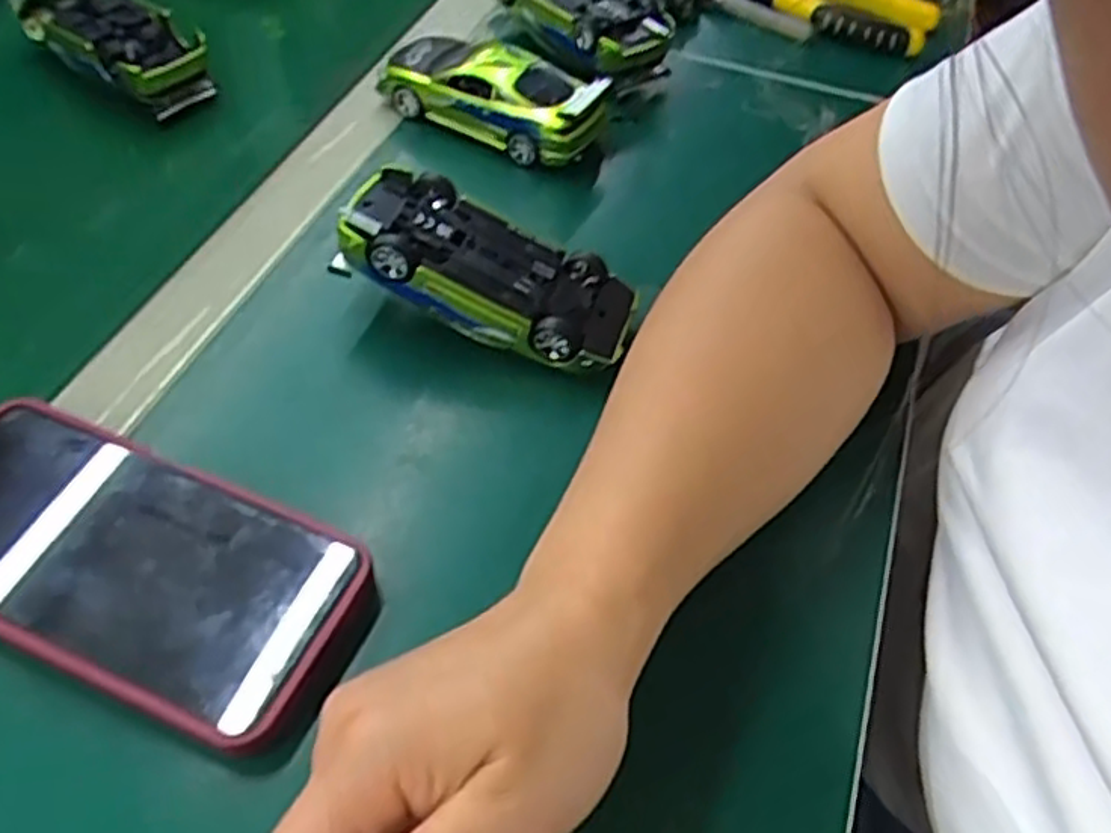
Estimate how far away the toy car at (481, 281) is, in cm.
39.1
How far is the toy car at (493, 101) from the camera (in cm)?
49.1
